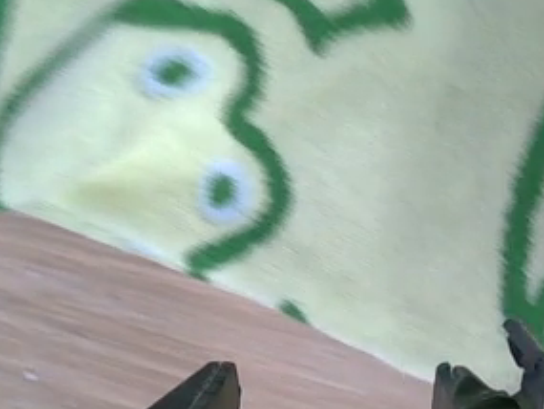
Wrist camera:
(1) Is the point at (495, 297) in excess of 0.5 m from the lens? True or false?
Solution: False.
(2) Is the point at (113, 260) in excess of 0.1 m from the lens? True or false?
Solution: True.
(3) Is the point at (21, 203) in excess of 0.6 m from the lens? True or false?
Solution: False.
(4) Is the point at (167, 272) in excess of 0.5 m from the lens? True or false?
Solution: False.
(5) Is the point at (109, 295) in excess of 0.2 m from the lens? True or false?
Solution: True.
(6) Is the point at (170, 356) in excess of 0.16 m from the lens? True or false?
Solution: True.
